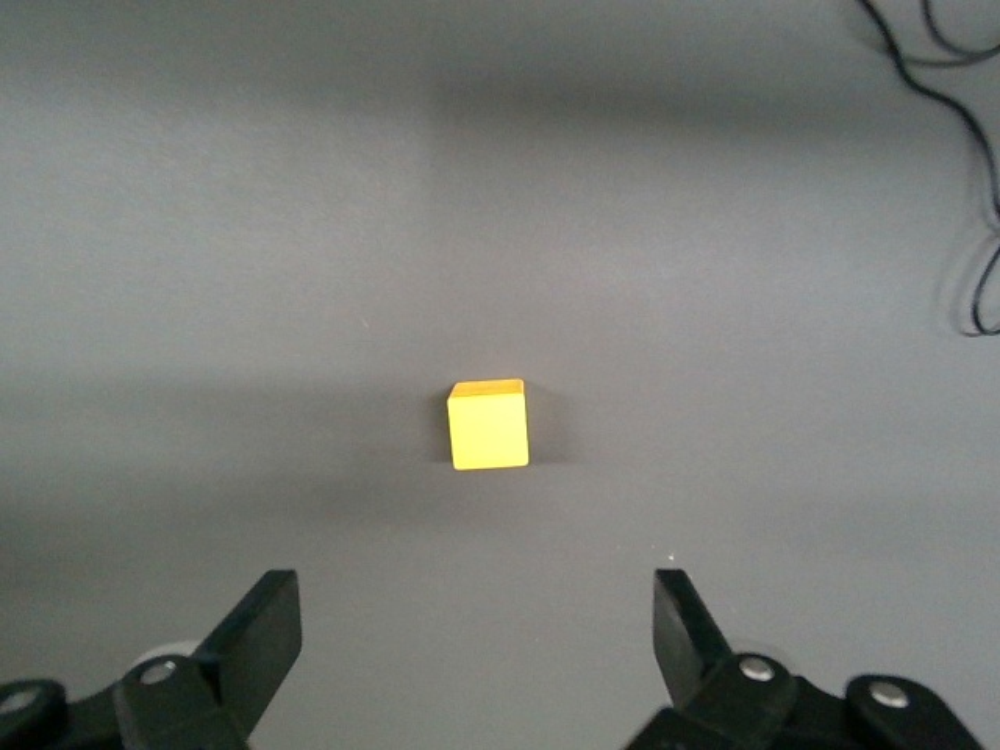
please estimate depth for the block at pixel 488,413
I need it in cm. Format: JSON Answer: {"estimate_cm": 39.3}
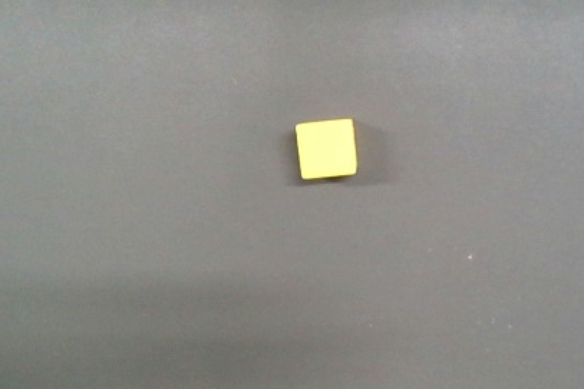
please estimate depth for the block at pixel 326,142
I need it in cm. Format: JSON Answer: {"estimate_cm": 49.7}
